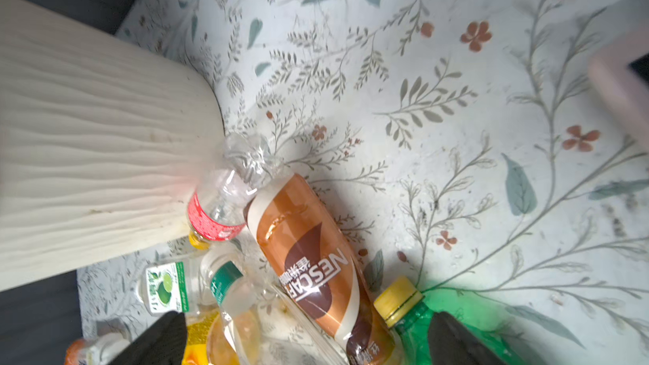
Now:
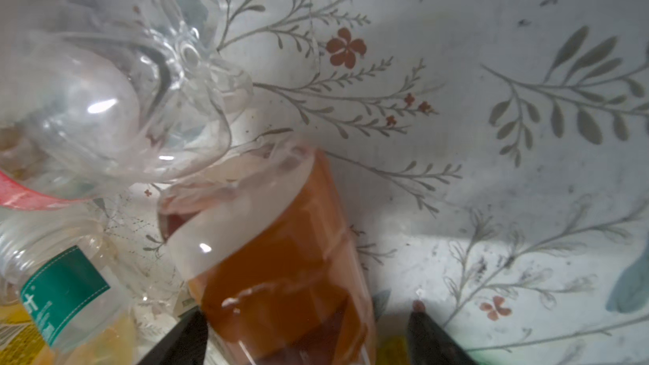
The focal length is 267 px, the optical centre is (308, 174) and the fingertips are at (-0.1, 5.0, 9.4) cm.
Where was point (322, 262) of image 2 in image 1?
[303, 206]
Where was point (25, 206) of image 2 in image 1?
[212, 235]
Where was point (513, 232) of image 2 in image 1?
[428, 185]
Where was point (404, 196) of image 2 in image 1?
[366, 188]
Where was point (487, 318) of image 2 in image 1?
[445, 250]
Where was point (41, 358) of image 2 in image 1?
[217, 318]
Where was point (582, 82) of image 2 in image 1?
[417, 99]
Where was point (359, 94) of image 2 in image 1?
[330, 147]
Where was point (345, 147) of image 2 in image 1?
[332, 174]
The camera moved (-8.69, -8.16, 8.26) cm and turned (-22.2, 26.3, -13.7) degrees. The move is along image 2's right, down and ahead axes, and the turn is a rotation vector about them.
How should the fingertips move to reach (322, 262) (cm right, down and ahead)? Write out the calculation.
In image 1: (303, 206)
Lens distortion: small
Without the rotation = (303, 206) rotated by (22.2, -26.3, 13.7) degrees = (172, 77)
Disparity in y = 77 - 262 = -185 px
Pixels from centre = 77 - 174 = -97 px
Depth = (focal length * move down - pixels from centre * move ahead) / disparity = (267 * (-8.16) - (-97) * 8.26) / (-185) = (-2178.72 - (-801.22)) / (-185) = -1377.5 / (-185) = 7.4 cm
Right of the camera ≈ 0.4 cm
Down from the camera ≈ 2.3 cm
Offset = (right, down, depth) - fingertips = (0.4, 2.3, 7.4) - (-0.1, 5.0, 9.4) = (0.5, -2.7, -2.0) cm
Between the fingers? no
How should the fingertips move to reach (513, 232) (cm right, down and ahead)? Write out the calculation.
In image 1: (428, 185)
Lens distortion: small
Without the rotation = (428, 185) rotated by (22.2, -26.3, 13.7) degrees = (307, 94)
Disparity in x = 307 - 513 = -206 px
Pixels from centre = 307 - 308 = -1 px
Depth = (focal length * move right - pixels from centre * move ahead) / disparity = (267 * (-8.69) - (-1) * 8.26) / (-206) = (-2320.23 - (-8.26)) / (-206) = -2311.97 / (-206) = 11.2 cm
Right of the camera ≈ 8.7 cm
Down from the camera ≈ 2.3 cm
Offset = (right, down, depth) - fingertips = (8.7, 2.3, 11.2) - (-0.1, 5.0, 9.4) = (8.8, -2.7, 1.8) cm
Between the fingers? no
